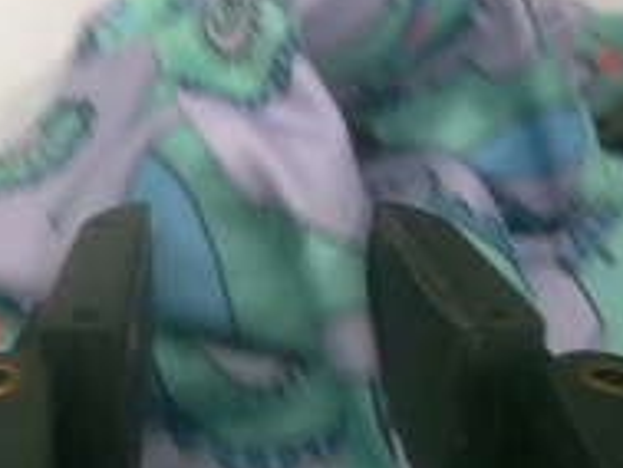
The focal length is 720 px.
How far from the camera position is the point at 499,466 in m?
0.08

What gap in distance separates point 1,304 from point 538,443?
97mm

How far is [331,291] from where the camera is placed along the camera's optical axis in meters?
0.10

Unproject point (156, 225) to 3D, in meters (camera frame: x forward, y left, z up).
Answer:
(0.100, 0.022, 0.001)

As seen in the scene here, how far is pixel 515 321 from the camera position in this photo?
77 mm

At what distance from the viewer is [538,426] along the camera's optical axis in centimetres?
7.4

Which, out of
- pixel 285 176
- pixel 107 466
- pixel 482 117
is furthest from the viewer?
pixel 482 117

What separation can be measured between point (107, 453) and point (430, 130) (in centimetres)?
12.1

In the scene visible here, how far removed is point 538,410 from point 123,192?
6.4cm

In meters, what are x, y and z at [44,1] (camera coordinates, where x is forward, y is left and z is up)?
(0.218, 0.085, 0.075)

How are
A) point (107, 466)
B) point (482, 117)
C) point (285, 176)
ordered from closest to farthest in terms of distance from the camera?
point (107, 466)
point (285, 176)
point (482, 117)

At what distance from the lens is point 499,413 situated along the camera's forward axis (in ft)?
0.25

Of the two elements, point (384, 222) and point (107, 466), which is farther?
point (384, 222)

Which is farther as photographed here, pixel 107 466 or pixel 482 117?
pixel 482 117

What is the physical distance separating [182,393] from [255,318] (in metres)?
0.02

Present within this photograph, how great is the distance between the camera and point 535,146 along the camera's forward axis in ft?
0.57

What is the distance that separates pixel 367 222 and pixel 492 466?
37mm

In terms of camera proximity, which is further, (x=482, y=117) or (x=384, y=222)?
(x=482, y=117)

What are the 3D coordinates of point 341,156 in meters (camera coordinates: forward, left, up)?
(0.102, -0.004, 0.011)

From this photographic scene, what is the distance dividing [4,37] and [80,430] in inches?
6.72

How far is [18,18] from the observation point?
21.1 cm

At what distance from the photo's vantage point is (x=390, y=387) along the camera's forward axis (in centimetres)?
9.5

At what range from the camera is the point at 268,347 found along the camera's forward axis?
4.05 inches
